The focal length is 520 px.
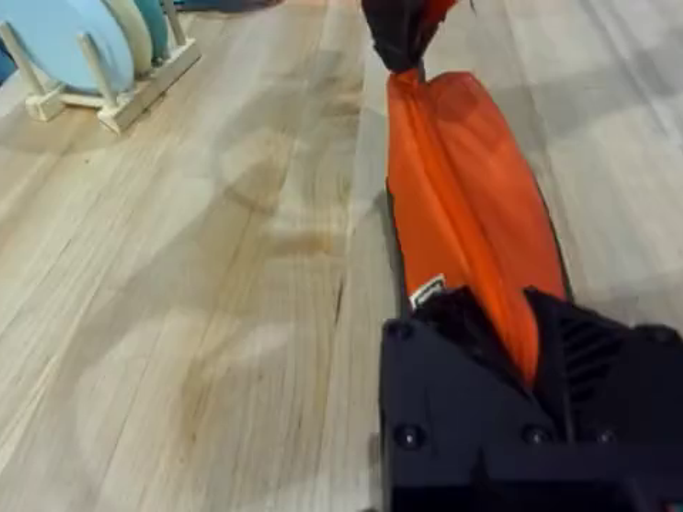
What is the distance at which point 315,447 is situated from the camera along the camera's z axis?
228 mm

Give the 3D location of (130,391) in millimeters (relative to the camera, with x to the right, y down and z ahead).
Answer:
(-101, 65, 255)

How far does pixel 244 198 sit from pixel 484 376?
25.4cm

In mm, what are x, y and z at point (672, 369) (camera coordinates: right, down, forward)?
(78, 26, 116)

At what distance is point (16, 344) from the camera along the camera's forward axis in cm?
27.9

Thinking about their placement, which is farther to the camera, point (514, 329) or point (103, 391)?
point (103, 391)

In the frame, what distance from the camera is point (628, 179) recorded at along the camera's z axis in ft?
1.089

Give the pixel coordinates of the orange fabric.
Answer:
(471,199)

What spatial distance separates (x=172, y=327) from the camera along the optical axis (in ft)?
0.914

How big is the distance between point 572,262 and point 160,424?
0.759ft

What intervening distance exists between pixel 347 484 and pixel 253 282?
0.125 meters

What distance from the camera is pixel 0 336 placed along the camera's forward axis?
284 mm

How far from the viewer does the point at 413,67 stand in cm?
25.4

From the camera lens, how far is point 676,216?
12.02 inches

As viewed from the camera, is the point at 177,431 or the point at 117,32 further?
the point at 117,32

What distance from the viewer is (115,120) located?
1.317ft

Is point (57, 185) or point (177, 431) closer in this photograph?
point (177, 431)

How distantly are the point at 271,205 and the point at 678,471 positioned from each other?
0.284m
